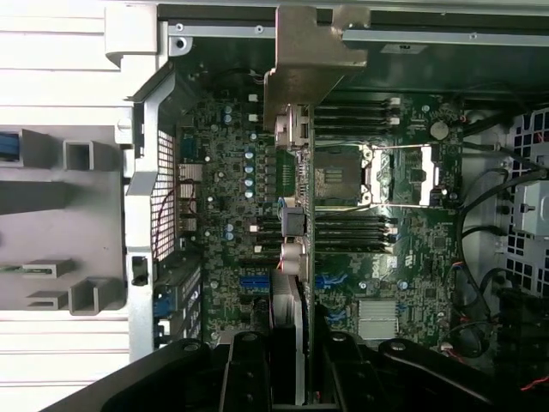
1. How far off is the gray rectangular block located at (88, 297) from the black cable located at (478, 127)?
46.9 centimetres
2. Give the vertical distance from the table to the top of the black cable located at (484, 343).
2.9 centimetres
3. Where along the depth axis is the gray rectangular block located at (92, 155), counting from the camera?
33.3 centimetres
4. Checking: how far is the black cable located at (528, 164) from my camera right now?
35.1 centimetres
